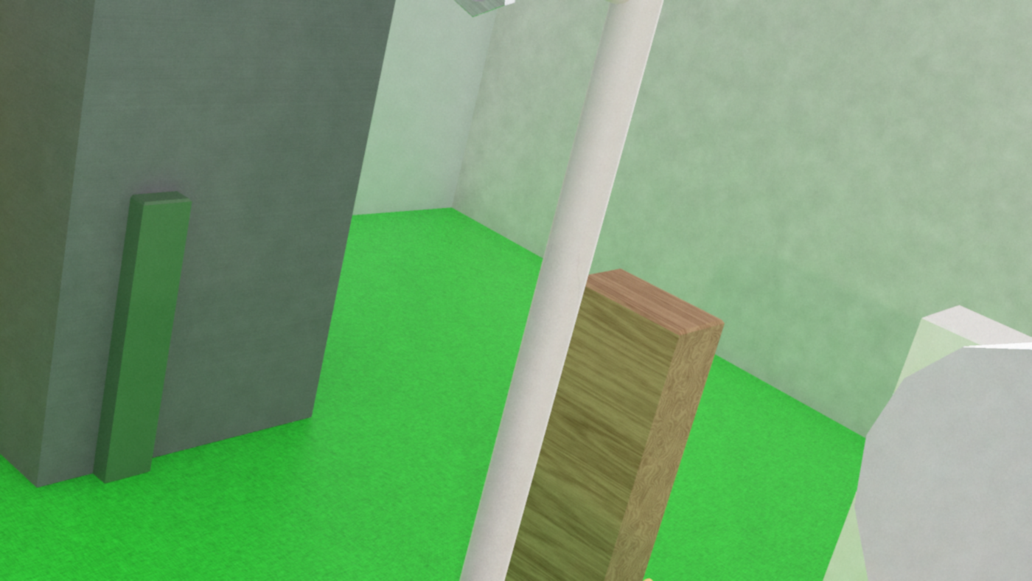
1. I wonder if the spot at column 885, row 518 is further away from the camera than the spot at column 261, row 296.
No.
2. Distance from camera: which is greater, the spot at column 857, row 535 or the spot at column 911, row 523?
The spot at column 857, row 535.
3. How far are the spot at column 911, row 523 and the spot at column 960, row 578 from each other? A rough figure will do. Say it as you would aloud.
Two centimetres.
4. The spot at column 857, row 535 is how far from the spot at column 885, row 518? A rough figure will do. Say it as you would aloud.
One hundred sixty-three centimetres.
5. Which of the spot at column 960, row 578 and the spot at column 450, row 562 is at the front, depth-wise?
The spot at column 960, row 578.
6. If I drew a straight line from the spot at column 450, row 562 to the spot at column 828, row 320, how long would it be? A rough figure will do. Say it as you would aloud.
One hundred thirty-four centimetres.
7. How far is the spot at column 828, row 320 from me, looking through this camera? A rough figure will do. Say it as you would aloud.
Three hundred fifteen centimetres.
